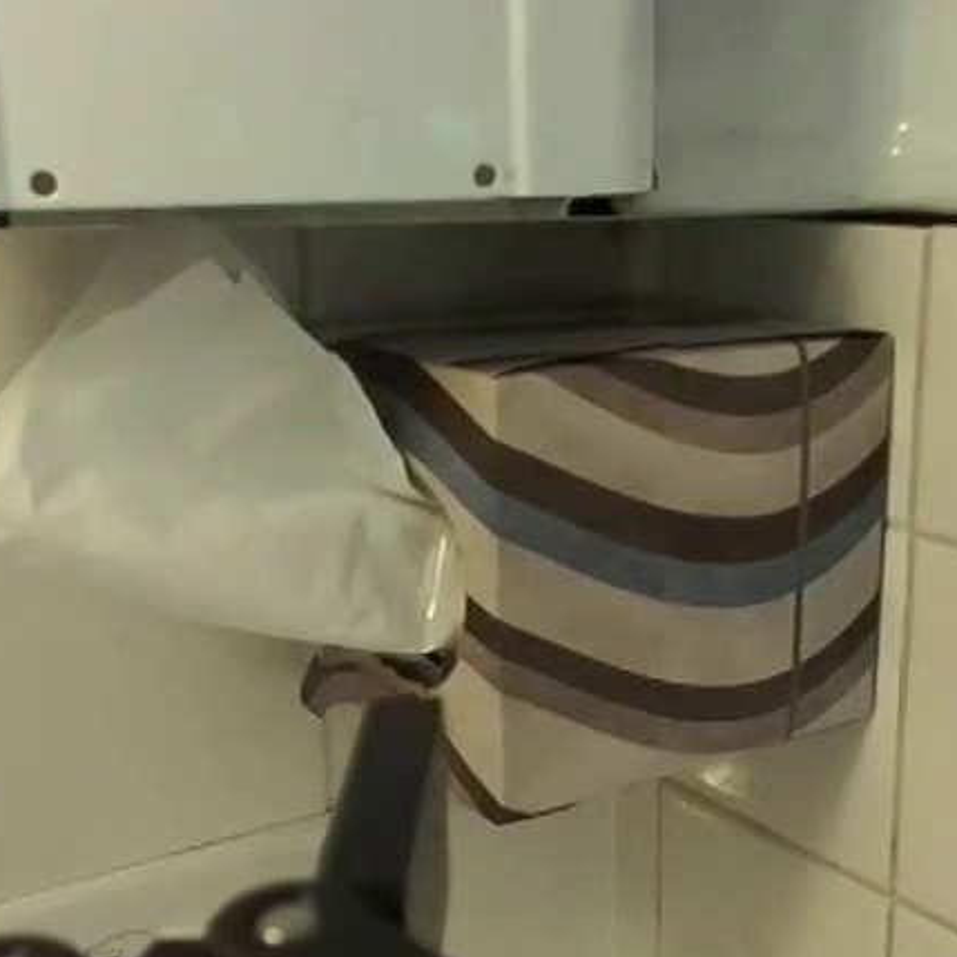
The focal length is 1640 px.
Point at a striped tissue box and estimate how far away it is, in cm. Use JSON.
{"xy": [668, 556], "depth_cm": 40.2}
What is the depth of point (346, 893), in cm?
11.8
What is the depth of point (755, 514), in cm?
41.4
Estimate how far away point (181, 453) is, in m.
0.364
